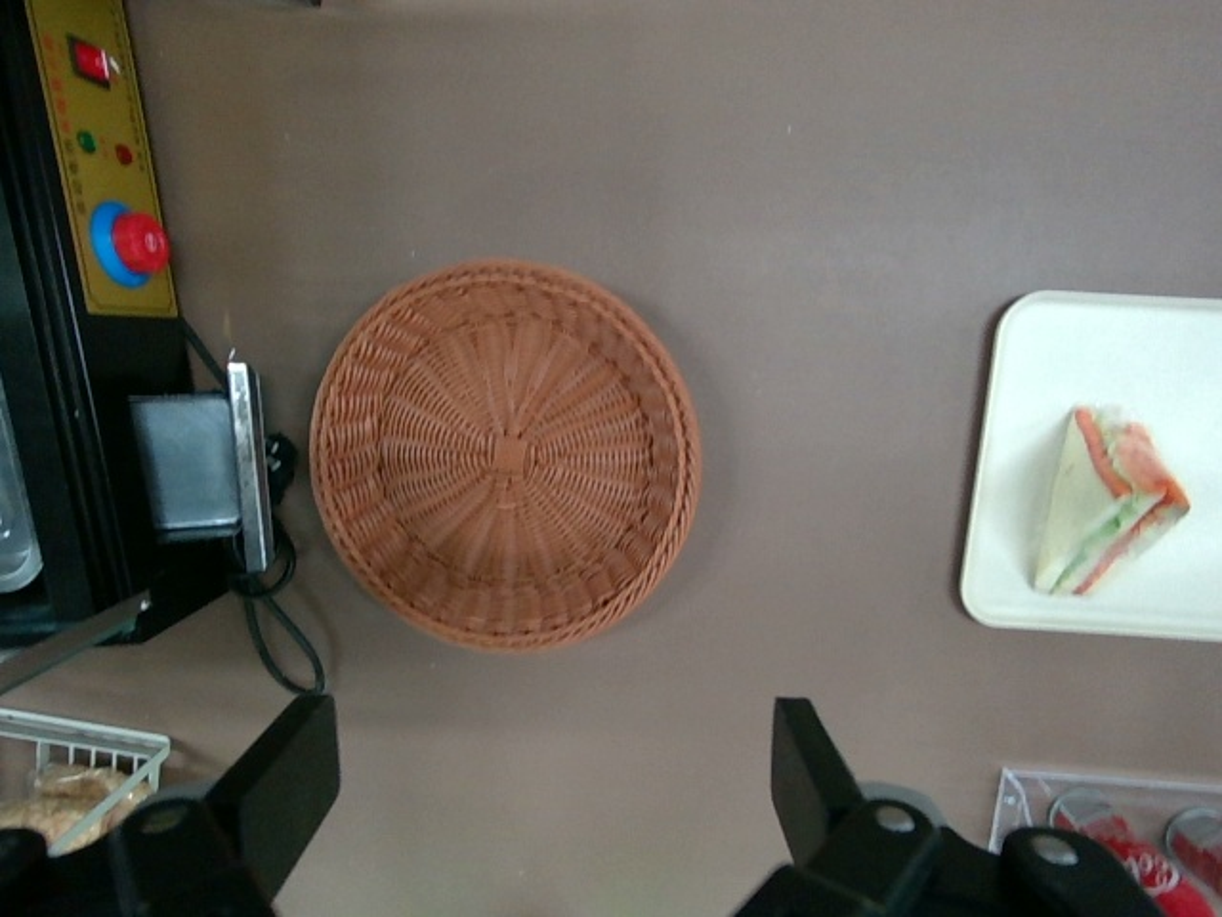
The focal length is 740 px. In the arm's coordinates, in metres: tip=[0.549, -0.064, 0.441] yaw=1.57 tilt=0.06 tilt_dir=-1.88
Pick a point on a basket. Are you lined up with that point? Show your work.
Basket: pixel (506, 440)
Going straight down, the gripper lands at: (629, 455)
Offset right in the image: about -0.096 m
Offset up in the image: about 0.012 m
Image right, in the arm's axes = (cos(yaw), sin(yaw)) = (cos(1.57), sin(1.57)) = (0.001, 1.000)
Image up, in the arm's axes = (-sin(yaw), cos(yaw)) = (-1.000, 0.001)
Move = offset right * image right + offset up * image up = -0.096 * (0.001, 1.000) + 0.012 * (-1.000, 0.001) = (-0.012, -0.096) m
Goal = tip + move = (0.549, -0.064) + (-0.012, -0.096) = (0.537, -0.160) m
Length of the move = sqrt((-0.012)^2 + (-0.096)^2) = 0.097 m
Lined up (within 0.02 m)? 0.097 >= 0.02, so no
